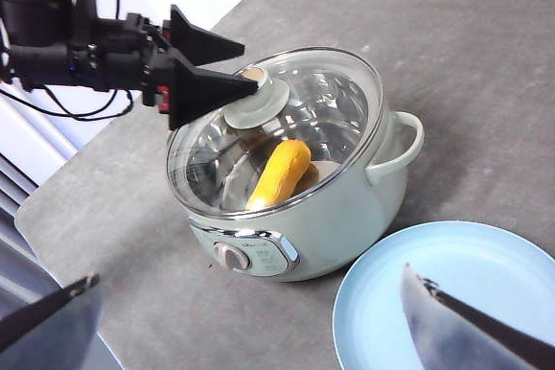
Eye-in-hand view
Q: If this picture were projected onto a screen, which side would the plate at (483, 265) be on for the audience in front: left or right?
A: right
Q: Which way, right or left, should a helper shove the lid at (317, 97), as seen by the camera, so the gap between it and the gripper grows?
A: right
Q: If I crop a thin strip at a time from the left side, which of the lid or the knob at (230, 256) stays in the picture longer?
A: the lid
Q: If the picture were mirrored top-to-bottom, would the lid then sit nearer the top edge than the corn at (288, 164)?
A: no
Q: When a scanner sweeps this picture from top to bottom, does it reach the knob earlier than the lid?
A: no
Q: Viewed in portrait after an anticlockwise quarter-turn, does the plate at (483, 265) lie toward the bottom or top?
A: top
